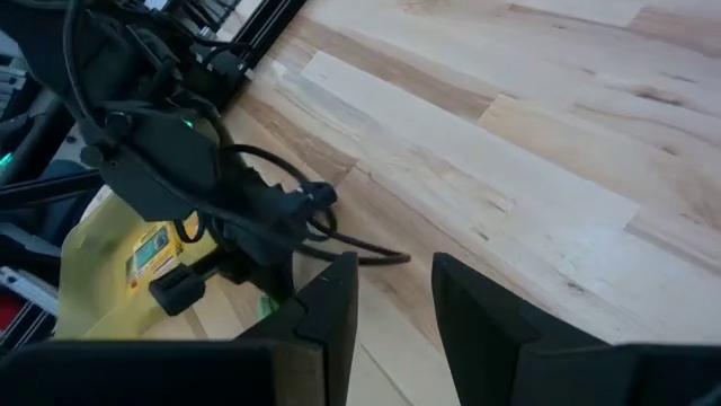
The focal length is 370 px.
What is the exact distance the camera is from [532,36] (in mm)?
349

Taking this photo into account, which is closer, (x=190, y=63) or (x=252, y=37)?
(x=190, y=63)

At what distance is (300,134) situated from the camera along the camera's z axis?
1.514 feet

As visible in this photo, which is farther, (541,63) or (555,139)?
(541,63)

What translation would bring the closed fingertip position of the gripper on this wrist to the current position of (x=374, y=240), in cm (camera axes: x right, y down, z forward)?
(0.3, 1.7, 24.3)

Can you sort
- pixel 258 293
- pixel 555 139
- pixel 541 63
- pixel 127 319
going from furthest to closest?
pixel 127 319 > pixel 258 293 > pixel 541 63 > pixel 555 139

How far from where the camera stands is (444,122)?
14.26 inches

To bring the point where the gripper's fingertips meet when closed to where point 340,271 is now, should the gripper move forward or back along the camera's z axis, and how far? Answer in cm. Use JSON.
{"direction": "back", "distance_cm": 1.9}

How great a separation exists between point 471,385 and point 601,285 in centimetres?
22.5

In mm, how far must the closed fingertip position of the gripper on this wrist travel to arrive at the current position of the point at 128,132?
191

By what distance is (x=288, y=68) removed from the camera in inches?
20.74

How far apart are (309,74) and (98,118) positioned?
12.34 inches

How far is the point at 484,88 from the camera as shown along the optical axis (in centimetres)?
35.4

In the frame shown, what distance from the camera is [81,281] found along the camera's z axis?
50.1 centimetres

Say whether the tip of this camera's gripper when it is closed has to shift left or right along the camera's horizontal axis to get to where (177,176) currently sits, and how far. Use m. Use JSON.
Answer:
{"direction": "left", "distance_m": 0.124}

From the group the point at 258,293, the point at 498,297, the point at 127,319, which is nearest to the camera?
the point at 498,297

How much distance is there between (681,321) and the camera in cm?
22.3

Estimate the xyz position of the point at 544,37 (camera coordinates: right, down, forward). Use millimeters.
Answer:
(173, -157, 342)

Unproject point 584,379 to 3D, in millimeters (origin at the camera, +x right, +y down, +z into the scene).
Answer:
(26, 21, 43)

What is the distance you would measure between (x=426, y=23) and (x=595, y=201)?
0.277 metres

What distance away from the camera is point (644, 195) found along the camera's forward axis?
25.7 centimetres

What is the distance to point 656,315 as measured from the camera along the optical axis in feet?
0.755

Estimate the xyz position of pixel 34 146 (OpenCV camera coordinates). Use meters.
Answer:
(-0.711, -0.127, 0.790)

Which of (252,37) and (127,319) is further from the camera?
(252,37)

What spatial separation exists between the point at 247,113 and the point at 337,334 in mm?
517

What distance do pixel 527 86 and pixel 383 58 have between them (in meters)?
0.178

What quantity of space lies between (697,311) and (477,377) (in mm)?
237
